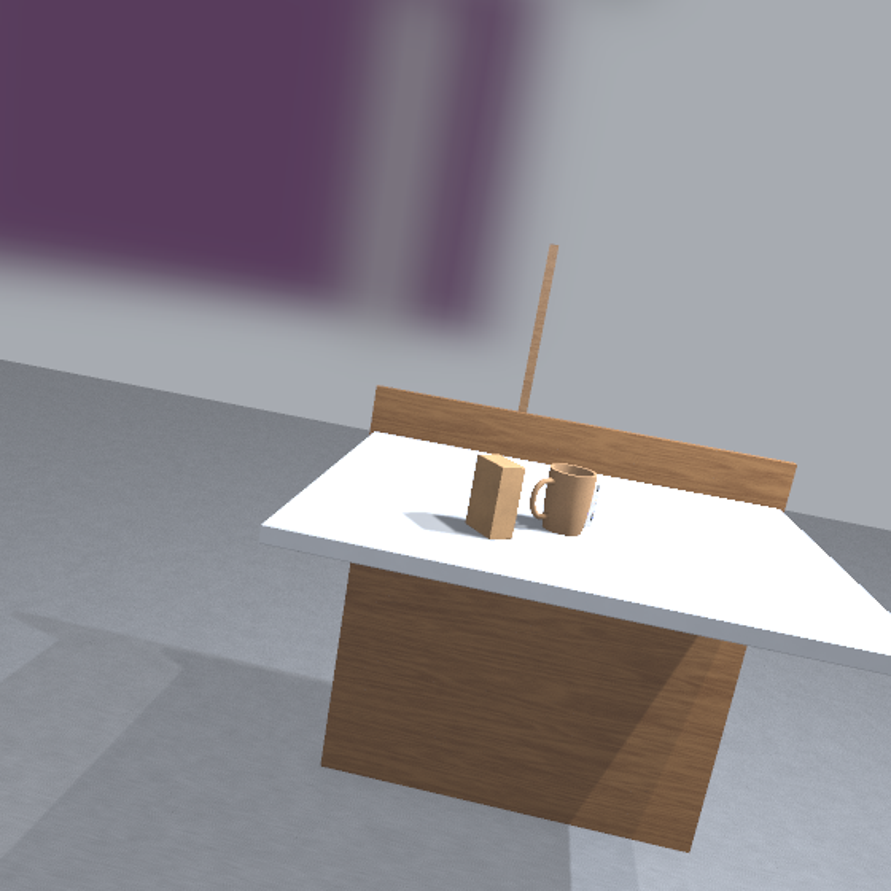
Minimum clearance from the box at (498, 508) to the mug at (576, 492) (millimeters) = 45
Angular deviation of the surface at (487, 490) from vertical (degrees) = 0
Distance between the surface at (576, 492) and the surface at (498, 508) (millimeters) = 146
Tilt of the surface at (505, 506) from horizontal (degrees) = 89
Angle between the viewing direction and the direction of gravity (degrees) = 77
